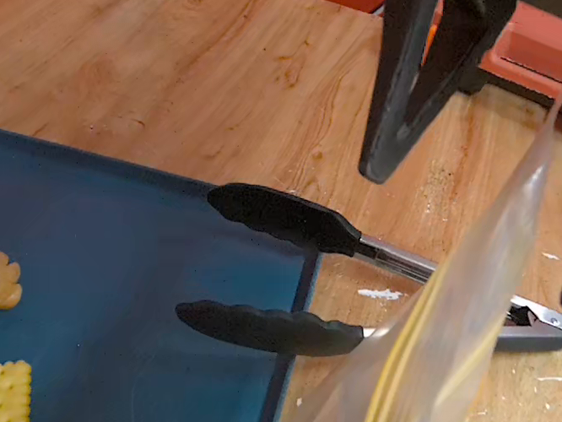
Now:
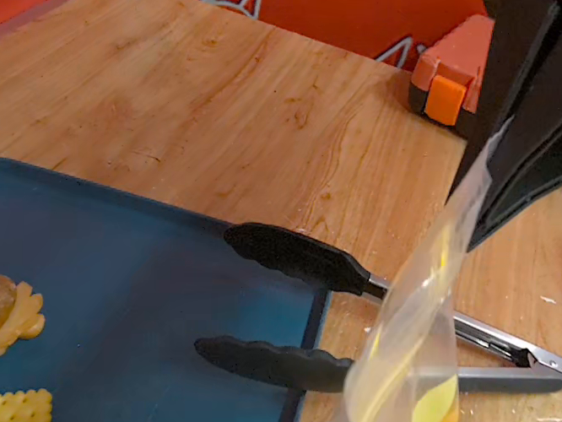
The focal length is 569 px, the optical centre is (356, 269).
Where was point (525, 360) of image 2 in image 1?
[525, 319]
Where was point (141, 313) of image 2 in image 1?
[124, 280]
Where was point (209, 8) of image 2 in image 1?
out of view
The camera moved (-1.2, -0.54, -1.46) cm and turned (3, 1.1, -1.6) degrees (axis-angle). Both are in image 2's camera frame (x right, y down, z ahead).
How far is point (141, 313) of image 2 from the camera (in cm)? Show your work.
In image 1: (124, 280)
Lens distortion: small
Corrected for the turn = (124, 280) rotated by (-3, -1.1, 1.6) degrees = (110, 303)
Parallax in x = 110 − 141 = -31 px
Pixels from centre = 110 − 356 = -246 px
Depth = (focal length × move right − pixels from centre × move ahead) ÷ parallax = (569 × (-1.2) − (-246) × (-1.46)) ÷ (-31) = (-682.8 − 359.16) ÷ (-31) = -1041.96 ÷ (-31) = 33.6 cm
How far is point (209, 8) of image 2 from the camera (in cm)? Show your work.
In image 1: out of view, so can't triangulate
Estimated depth ≈ 66.0 cm
